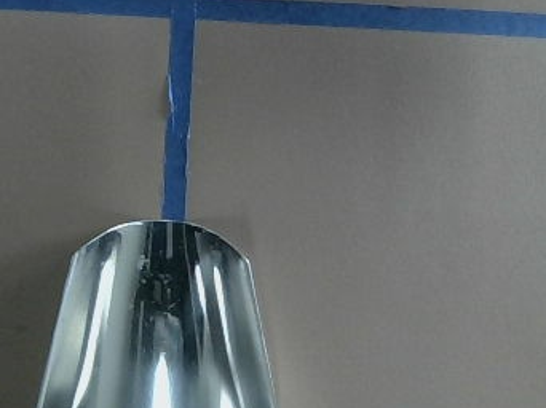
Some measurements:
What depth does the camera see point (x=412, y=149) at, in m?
0.321 m
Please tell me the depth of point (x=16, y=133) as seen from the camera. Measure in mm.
305 mm
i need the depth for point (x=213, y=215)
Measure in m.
0.314 m
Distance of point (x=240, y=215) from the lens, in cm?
31.5 cm
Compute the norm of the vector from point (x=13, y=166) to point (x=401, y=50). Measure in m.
0.171 m
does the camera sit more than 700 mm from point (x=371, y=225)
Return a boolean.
False
